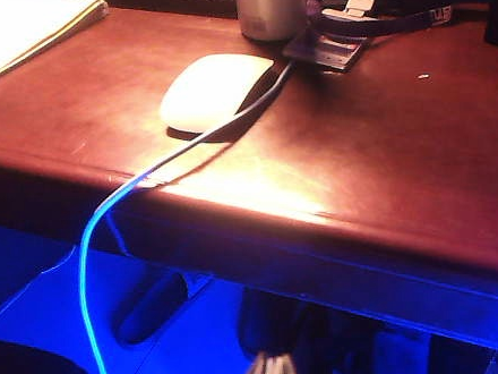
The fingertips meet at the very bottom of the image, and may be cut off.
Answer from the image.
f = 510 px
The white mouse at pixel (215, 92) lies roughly 30.0 centimetres from the fingertips.
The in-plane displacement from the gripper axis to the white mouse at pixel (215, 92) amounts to 7.3 centimetres left and 6.0 centimetres down.
